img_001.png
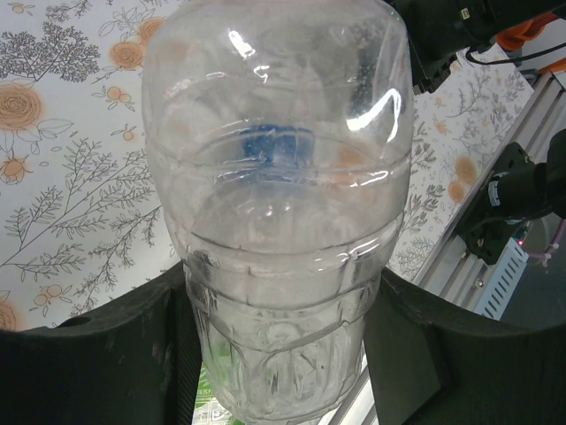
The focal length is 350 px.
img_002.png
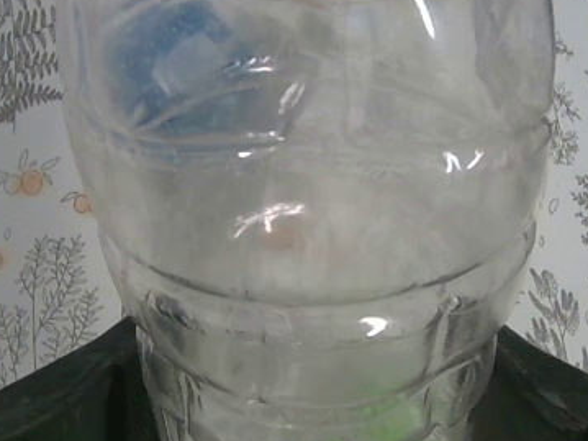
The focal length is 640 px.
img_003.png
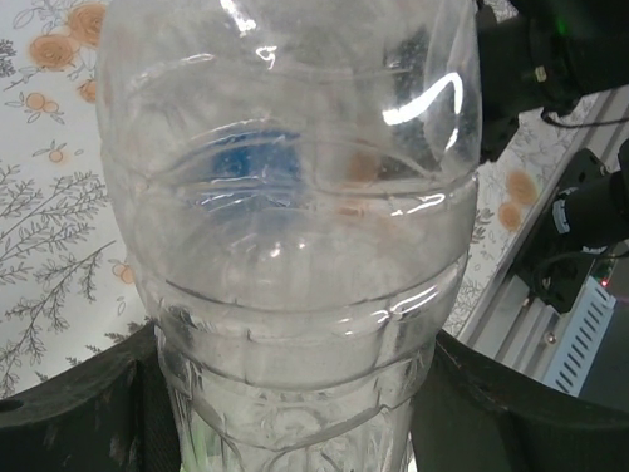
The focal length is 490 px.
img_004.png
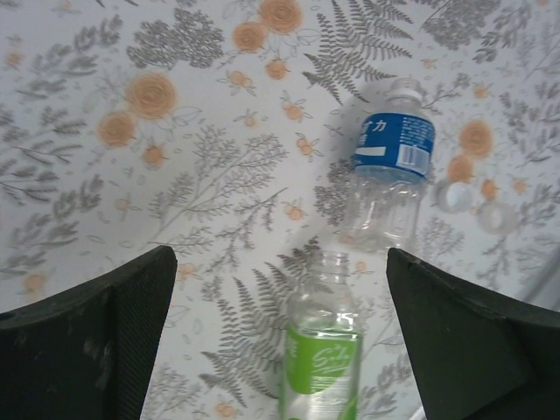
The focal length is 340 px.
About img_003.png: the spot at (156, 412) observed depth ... 11 cm
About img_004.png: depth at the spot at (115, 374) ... 10 cm
